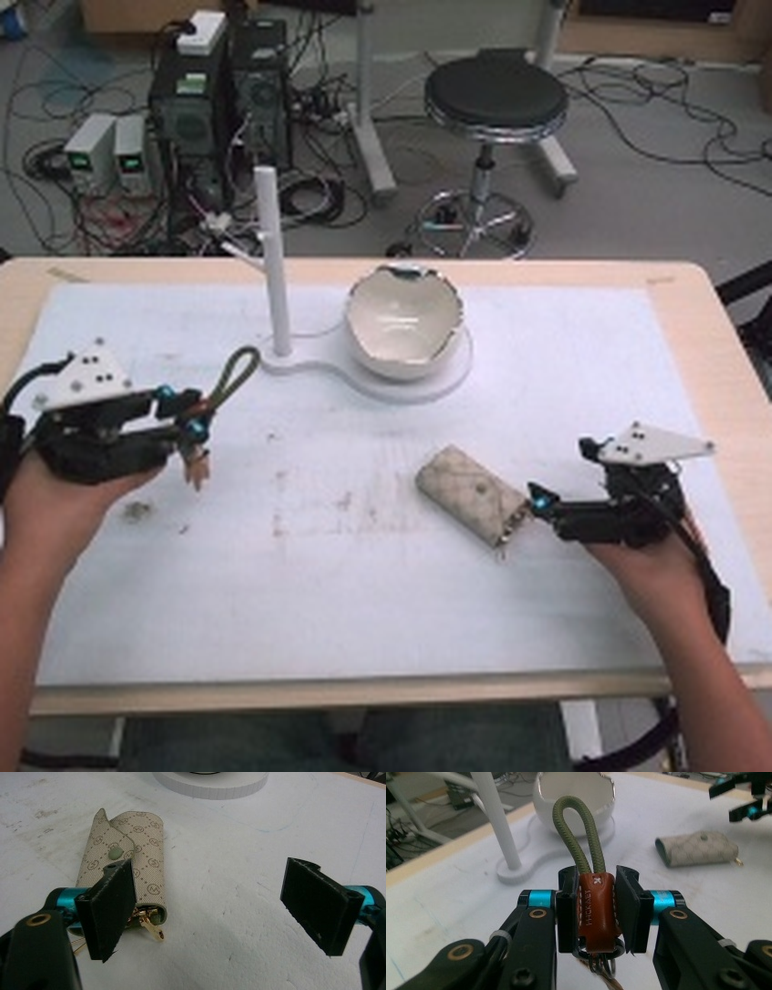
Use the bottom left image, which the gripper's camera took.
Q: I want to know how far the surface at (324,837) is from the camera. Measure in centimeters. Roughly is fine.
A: ~21 centimeters.
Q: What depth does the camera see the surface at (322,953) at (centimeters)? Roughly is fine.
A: ~13 centimeters.
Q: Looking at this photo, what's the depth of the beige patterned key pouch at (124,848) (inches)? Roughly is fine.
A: ~5 inches.
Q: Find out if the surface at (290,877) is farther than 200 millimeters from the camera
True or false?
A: False.
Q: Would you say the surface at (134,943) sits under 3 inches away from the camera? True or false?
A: False.
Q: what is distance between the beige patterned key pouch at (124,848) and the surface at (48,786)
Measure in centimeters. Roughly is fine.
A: ~19 centimeters.
